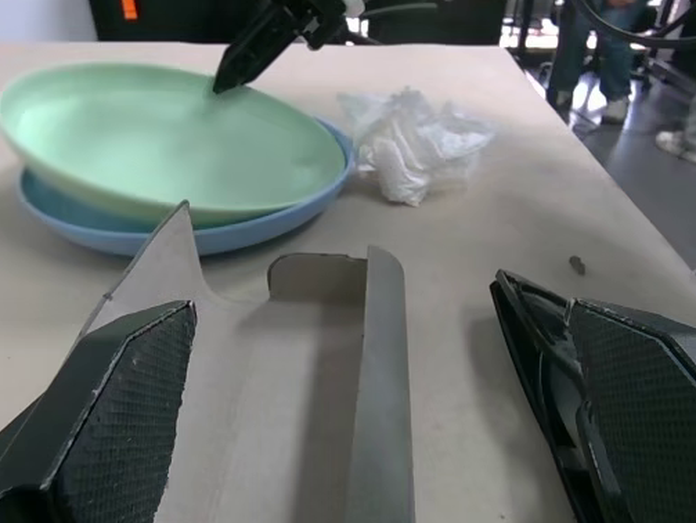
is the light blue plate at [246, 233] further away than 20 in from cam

no

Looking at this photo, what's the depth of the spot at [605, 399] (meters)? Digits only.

0.088

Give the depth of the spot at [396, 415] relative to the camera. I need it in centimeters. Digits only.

14.6

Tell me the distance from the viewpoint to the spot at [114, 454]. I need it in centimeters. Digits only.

6.5

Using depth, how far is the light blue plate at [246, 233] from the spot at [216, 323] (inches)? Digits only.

1.9

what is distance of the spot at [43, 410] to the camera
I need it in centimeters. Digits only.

6.2

